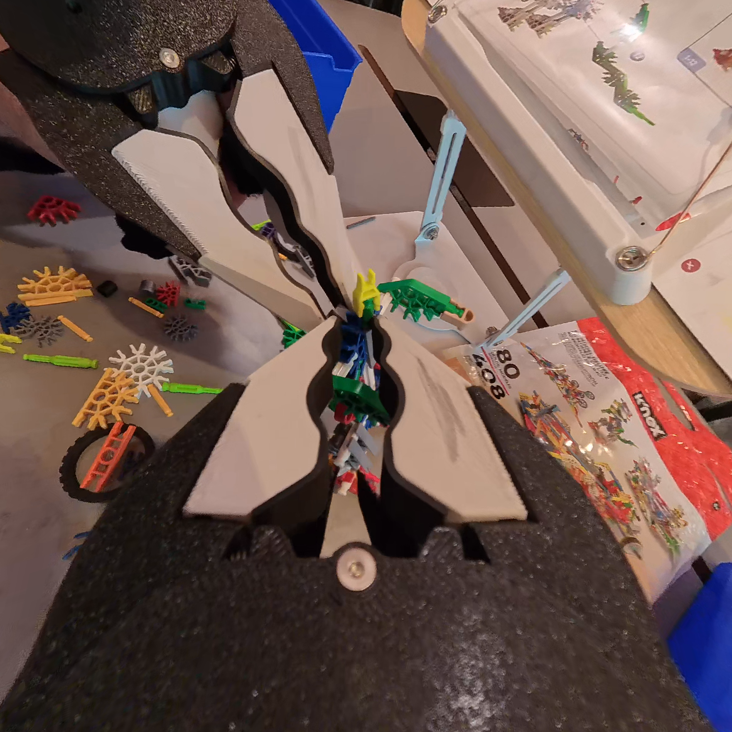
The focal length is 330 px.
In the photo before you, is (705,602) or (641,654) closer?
(641,654)

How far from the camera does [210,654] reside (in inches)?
1.72

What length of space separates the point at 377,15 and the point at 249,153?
2.570ft

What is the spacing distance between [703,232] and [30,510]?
0.359 metres

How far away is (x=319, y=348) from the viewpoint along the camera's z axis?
11.1 cm

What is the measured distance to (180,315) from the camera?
0.246 m

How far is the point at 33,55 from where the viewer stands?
91mm

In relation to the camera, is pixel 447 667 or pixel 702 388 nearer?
pixel 447 667

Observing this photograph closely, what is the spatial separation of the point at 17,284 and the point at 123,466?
0.479ft

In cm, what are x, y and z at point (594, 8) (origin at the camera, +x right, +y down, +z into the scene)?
(12.4, -19.4, 17.8)

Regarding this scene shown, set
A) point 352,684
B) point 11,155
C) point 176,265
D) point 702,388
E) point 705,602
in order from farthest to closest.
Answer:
point 705,602 → point 176,265 → point 11,155 → point 702,388 → point 352,684

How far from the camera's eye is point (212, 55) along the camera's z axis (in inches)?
4.40

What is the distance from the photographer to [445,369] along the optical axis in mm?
103

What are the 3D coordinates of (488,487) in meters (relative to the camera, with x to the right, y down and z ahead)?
(0.025, 0.025, 0.070)

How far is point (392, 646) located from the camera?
45 mm

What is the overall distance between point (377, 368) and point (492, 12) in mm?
223

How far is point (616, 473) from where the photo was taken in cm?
32.3

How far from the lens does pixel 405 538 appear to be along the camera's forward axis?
22.5cm

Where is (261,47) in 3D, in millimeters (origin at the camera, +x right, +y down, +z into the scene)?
(-38, -116, 117)

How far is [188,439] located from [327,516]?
169 millimetres

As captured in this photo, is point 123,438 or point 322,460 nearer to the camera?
point 322,460

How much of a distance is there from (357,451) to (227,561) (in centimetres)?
10.1

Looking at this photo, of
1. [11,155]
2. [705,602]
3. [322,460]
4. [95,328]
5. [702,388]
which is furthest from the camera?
[705,602]
